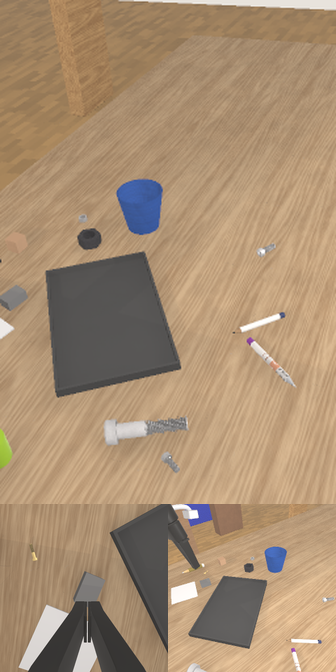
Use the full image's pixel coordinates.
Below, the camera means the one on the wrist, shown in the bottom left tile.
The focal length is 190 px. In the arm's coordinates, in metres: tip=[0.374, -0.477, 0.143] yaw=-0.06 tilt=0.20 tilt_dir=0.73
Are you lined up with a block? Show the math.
Block: at (89, 588)
Spot straight below the gripper: (79, 596)
Gap right in the image ≈ 0.011 m
Gap up in the image ≈ 0.010 m
Image right, in the arm's axes = (cos(yaw), sin(yaw)) = (cos(-0.06), sin(-0.06)) = (0.998, -0.060)
Image up, in the arm's axes = (-sin(yaw), cos(yaw)) = (0.060, 0.998)
Move = gap right × image right + gap up × image up = 0.011 × (0.998, -0.060) + 0.010 × (0.060, 0.998) = (0.012, 0.009) m
New position = tip + move = (0.374, -0.477) + (0.012, 0.009) = (0.386, -0.468) m
Distance to move = √(0.012² + 0.009²) = 0.015 m
Lined up (within 0.02 m)? 0.015 < 0.02, so yes
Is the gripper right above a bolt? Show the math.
Bolt: at (33, 553)
Spot straight below the gripper: (79, 596)
Gap right in the image ≈ -0.054 m
Gap up in the image ≈ 0.051 m
Image right, in the arm's axes = (cos(yaw), sin(yaw)) = (cos(-0.06), sin(-0.06)) = (0.998, -0.060)
Image up, in the arm's axes = (-sin(yaw), cos(yaw)) = (0.060, 0.998)
Move = gap right × image right + gap up × image up = -0.054 × (0.998, -0.060) + 0.051 × (0.060, 0.998) = (-0.051, 0.054) m
New position = tip + move = (0.374, -0.477) + (-0.051, 0.054) = (0.323, -0.423) m
Distance to move = √((-0.051)² + 0.054²) = 0.074 m
Lined up (within 0.02 m)? 0.074 ≥ 0.02, so no
